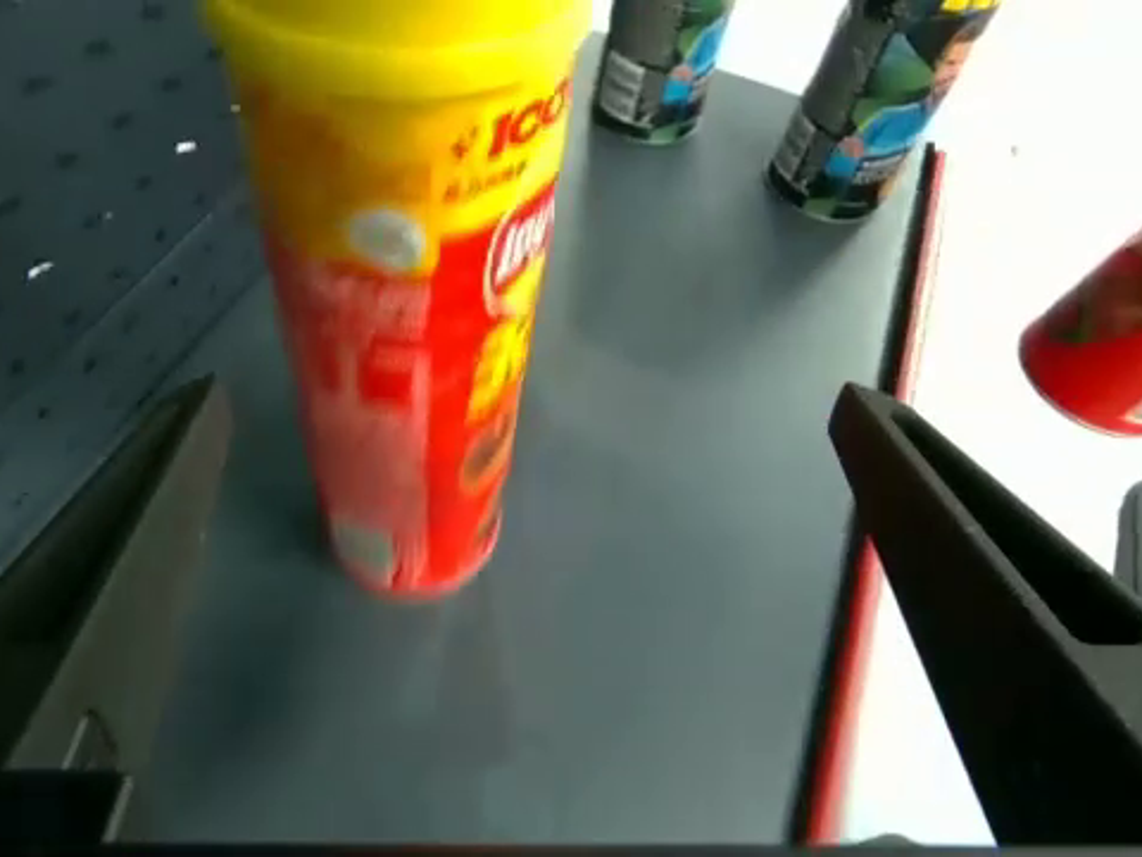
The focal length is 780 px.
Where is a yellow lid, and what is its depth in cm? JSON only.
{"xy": [365, 48], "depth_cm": 11.8}
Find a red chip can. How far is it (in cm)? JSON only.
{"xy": [1131, 346], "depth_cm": 29.1}
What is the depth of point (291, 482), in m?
0.314
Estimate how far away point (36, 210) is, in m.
0.247
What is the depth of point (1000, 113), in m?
0.770
